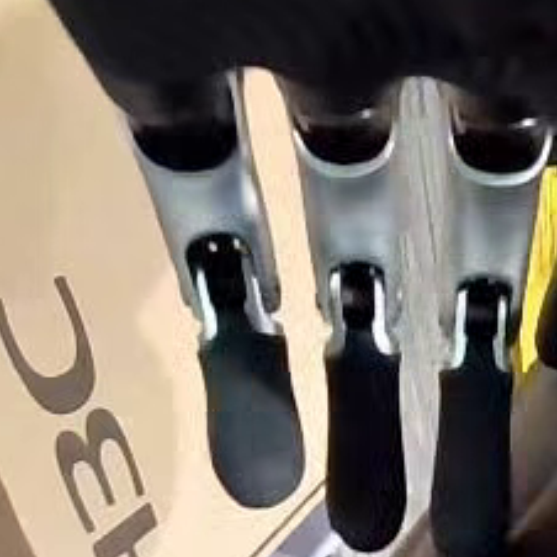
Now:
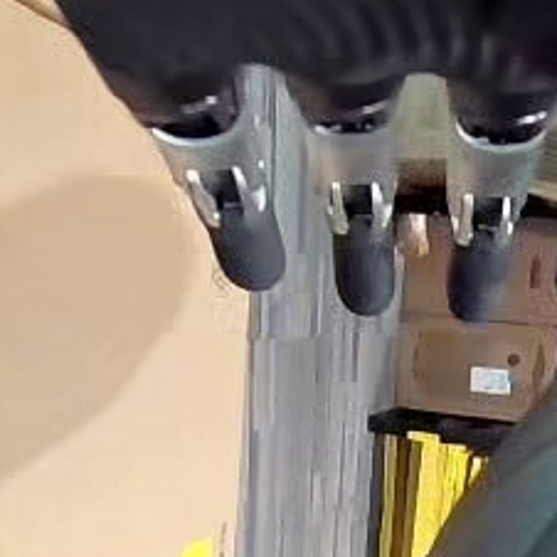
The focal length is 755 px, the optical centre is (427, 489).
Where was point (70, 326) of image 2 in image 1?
hidden
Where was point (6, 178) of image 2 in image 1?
out of view
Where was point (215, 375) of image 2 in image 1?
hidden
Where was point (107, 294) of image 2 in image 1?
out of view
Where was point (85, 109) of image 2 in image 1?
out of view
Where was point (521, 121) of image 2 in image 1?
on the gripper
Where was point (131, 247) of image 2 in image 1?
out of view
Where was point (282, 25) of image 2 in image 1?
on the gripper
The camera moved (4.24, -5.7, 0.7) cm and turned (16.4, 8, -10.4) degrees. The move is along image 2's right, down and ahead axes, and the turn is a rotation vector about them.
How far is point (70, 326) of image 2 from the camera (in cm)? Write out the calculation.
Same point in image 1: hidden, so can't triangulate
Depth by eye: about 37.4 cm
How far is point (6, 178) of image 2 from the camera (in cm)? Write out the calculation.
Same point in image 1: out of view, so can't triangulate
Depth by eye: about 32.6 cm
